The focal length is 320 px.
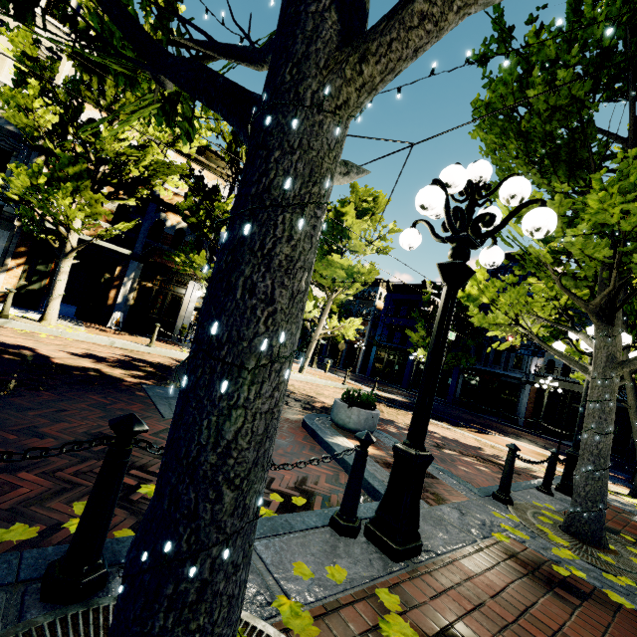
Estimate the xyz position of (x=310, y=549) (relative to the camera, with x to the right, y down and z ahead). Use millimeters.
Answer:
(-65, 1778, 2447)

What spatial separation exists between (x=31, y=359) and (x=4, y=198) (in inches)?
229

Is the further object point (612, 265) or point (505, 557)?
point (612, 265)

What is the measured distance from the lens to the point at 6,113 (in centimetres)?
852

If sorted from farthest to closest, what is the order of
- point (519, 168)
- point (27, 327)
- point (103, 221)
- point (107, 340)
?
point (103, 221)
point (107, 340)
point (27, 327)
point (519, 168)

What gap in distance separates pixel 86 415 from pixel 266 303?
4.62 meters

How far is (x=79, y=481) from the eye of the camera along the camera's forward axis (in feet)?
9.05

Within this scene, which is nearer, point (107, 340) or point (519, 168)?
point (519, 168)

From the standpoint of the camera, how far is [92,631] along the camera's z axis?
143cm

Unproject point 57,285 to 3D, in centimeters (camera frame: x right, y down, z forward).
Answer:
(-819, -105, 998)

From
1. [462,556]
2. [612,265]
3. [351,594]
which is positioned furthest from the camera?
[612,265]

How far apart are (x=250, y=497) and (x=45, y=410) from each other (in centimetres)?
455

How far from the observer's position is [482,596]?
250 cm

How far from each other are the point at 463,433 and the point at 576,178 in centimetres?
1006

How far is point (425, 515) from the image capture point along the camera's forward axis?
3.63 metres

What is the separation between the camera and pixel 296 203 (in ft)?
2.84

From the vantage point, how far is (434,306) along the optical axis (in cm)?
2702

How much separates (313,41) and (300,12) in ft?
0.34

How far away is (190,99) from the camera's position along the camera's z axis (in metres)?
2.30

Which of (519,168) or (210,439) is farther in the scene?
(519,168)

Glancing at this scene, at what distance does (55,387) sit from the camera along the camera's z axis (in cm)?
494

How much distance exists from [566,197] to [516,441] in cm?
1173

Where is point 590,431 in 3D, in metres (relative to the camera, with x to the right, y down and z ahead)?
(3.70, 1.54, 4.33)
